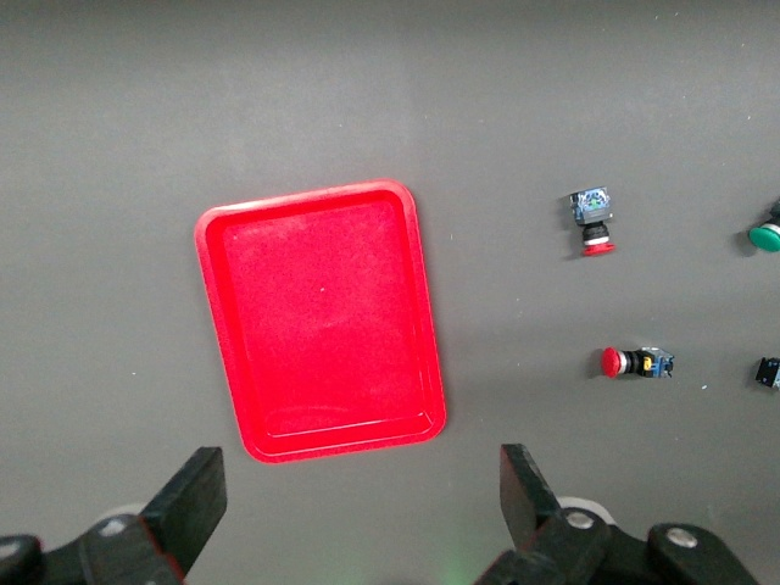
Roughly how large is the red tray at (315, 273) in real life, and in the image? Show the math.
True span ≈ 33.5 cm
Edge pixels: (300, 194), (342, 453)
Apparent span = sqrt((342 - 300)^2 + (453 - 194)^2) = 262 px
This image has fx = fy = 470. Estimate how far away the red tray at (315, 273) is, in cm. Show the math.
Depth = focal length * true span / apparent span = 470 * 33.5 / 262 = 60.1 cm
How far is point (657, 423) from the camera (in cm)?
63.3
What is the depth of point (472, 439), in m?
0.637
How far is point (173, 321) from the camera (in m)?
0.607
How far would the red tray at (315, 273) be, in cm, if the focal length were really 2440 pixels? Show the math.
Depth = focal length * true span / apparent span = 2440 * 33.5 / 262 = 312.0 cm
